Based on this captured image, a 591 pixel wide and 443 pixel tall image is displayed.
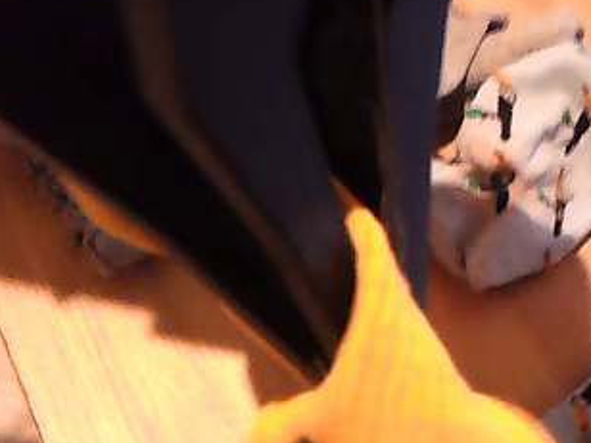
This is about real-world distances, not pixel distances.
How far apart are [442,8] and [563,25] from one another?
27.3 cm

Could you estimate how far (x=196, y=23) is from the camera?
8.8 cm

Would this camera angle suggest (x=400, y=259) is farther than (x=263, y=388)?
No

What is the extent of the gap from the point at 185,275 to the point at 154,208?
0.221m

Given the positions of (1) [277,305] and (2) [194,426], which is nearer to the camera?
(1) [277,305]

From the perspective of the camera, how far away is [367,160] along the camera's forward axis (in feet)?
0.425

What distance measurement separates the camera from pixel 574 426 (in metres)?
0.301

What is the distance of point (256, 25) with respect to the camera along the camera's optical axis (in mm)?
95

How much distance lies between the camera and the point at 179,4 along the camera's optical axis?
84 mm

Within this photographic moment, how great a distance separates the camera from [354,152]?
0.131 meters

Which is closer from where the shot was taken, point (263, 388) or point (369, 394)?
point (369, 394)

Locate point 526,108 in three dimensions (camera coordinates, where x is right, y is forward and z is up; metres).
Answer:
(0.094, 0.348, 0.047)

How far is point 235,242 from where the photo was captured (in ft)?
0.400

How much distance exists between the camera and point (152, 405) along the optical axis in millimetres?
311

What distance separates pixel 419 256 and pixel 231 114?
48 mm

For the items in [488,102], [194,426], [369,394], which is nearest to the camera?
[369,394]

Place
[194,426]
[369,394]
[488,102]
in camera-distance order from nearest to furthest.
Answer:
[369,394]
[194,426]
[488,102]

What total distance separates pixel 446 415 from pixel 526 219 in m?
0.237

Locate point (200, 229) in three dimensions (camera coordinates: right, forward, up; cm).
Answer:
(-1.3, 12.0, -0.1)

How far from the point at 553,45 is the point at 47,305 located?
22.8 centimetres

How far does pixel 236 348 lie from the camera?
1.060ft

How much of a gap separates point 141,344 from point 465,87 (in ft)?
0.551

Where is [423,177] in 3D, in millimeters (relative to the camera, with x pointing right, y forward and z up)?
(19, 133, 7)
